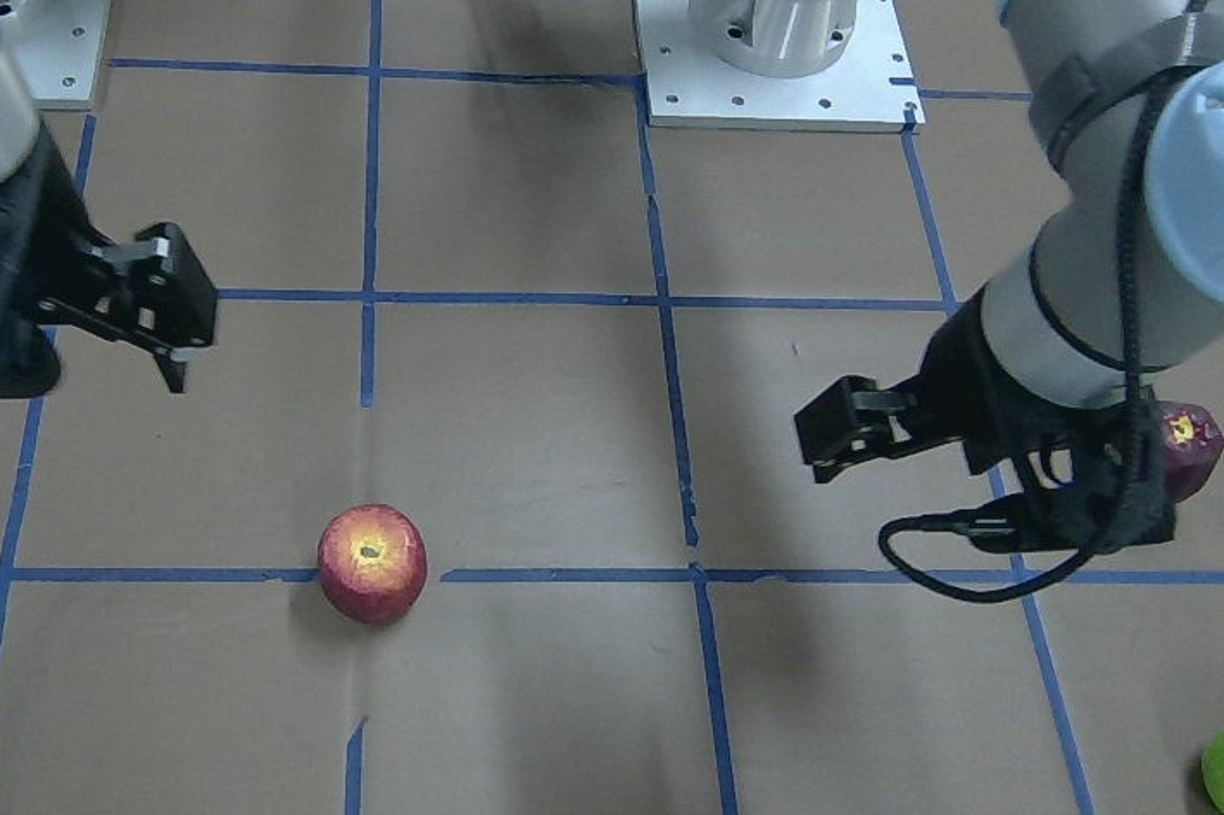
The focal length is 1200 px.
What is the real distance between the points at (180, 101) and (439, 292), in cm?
30.1
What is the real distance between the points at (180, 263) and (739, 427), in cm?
54.5
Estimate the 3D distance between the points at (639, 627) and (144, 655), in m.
0.34
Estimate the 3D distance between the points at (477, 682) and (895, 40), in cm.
73.2
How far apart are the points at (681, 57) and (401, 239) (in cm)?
32.6
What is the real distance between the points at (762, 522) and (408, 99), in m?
0.49
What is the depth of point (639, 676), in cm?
82.7
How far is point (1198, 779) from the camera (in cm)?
80.0
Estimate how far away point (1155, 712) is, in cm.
83.0
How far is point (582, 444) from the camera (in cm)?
91.2
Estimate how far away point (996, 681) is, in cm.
83.4
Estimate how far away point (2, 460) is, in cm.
88.5
